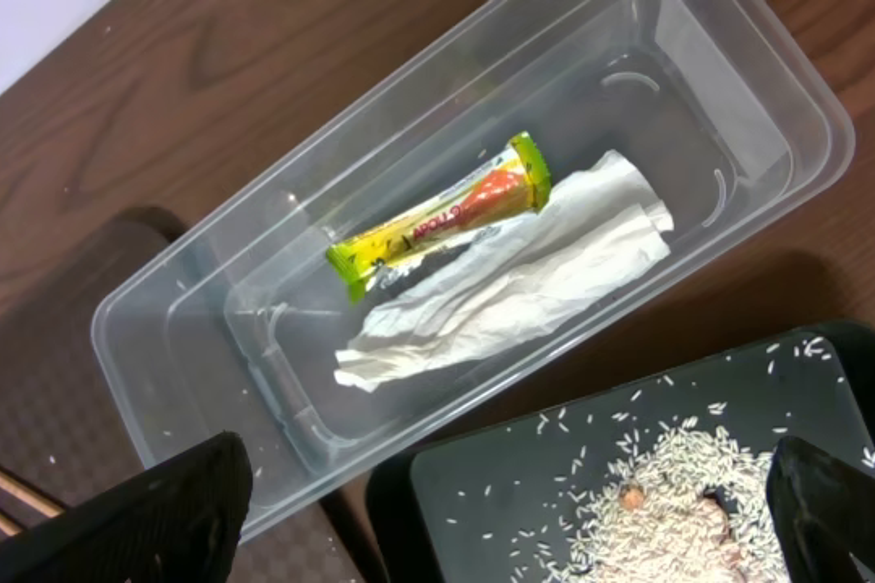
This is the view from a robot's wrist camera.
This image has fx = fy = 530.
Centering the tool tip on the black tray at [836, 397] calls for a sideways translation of 171 millimetres to the right.
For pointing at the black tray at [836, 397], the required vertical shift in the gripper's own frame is down.
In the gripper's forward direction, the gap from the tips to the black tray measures 151 millimetres.
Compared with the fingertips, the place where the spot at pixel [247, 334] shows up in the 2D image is higher.
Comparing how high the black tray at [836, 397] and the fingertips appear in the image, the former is higher.
